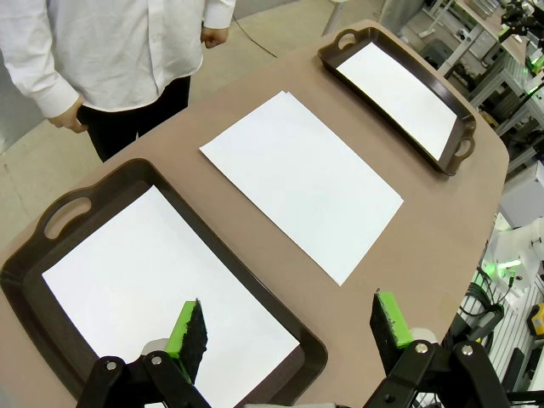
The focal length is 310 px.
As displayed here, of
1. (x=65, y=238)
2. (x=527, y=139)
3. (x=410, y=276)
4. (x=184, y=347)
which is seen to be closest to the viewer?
(x=184, y=347)

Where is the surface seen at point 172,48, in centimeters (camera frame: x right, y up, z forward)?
(-20.1, 32.1, 54.8)

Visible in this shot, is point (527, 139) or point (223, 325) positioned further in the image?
point (527, 139)

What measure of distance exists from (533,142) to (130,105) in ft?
8.664

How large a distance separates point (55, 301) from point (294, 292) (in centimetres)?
33.4

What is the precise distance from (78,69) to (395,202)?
63.8 cm

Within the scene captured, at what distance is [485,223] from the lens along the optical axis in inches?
22.64

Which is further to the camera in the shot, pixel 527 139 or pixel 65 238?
pixel 527 139

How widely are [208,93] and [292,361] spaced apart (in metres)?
1.557

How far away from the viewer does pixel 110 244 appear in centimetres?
37.3

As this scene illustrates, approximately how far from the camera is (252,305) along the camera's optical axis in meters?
0.391

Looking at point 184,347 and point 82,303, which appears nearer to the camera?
point 184,347

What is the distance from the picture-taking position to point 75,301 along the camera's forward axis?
0.330 meters

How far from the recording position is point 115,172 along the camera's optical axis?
1.281 ft

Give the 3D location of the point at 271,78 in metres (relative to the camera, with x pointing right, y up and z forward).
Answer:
(0.001, 0.249, 0.563)

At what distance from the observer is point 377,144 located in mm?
567

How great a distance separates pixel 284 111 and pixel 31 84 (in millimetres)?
454

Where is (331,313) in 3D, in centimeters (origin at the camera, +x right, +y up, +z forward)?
(8.8, -15.3, 41.9)

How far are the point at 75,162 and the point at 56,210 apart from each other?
3.861ft

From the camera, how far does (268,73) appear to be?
22.33 inches

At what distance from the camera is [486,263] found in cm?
71.5

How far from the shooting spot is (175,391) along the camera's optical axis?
0.244 ft

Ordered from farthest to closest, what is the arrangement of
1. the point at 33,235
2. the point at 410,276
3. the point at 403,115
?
1. the point at 403,115
2. the point at 410,276
3. the point at 33,235
